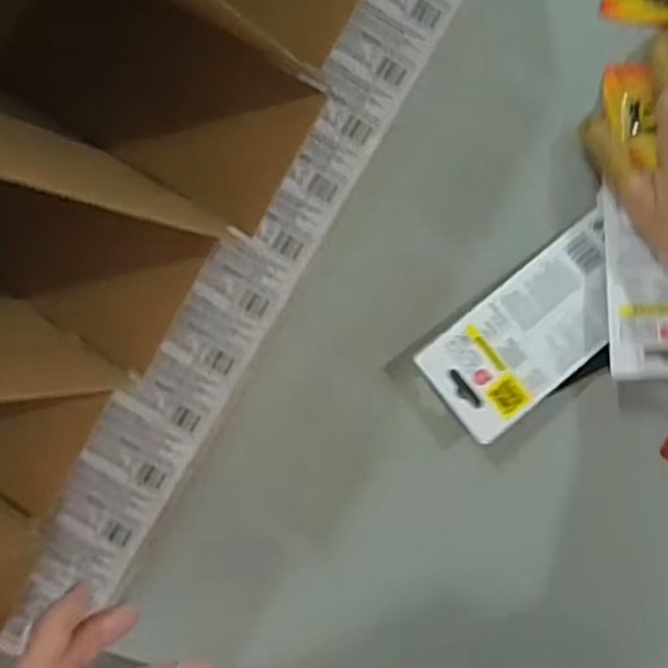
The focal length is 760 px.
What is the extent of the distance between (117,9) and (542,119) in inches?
9.87

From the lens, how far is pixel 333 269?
476 millimetres

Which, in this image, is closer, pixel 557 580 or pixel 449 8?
pixel 449 8

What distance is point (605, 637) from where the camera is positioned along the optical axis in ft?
1.65

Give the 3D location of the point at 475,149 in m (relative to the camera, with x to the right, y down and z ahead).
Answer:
(0.087, -0.114, 0.452)

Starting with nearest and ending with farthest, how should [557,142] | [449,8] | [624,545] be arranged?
1. [449,8]
2. [557,142]
3. [624,545]

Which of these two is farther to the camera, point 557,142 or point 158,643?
point 158,643

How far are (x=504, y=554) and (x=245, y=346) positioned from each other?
8.55 inches

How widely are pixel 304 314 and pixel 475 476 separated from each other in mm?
152

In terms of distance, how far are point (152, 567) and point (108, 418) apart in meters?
0.12

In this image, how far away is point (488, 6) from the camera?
0.43 meters

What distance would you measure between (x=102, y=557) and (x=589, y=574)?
295mm

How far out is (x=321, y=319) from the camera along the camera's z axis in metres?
0.48

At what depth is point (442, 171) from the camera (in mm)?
458

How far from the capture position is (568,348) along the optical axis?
1.490 feet

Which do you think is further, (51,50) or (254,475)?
(254,475)

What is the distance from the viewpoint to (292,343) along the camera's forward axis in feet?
1.61

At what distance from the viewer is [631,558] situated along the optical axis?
490 millimetres

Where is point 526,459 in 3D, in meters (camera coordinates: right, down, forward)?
(0.127, 0.080, 0.496)

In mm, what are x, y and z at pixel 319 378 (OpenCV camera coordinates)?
(-6, 25, 492)

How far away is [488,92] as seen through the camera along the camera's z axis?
44.3cm

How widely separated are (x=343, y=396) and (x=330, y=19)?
0.23 metres

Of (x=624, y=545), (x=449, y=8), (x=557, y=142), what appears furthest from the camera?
(x=624, y=545)
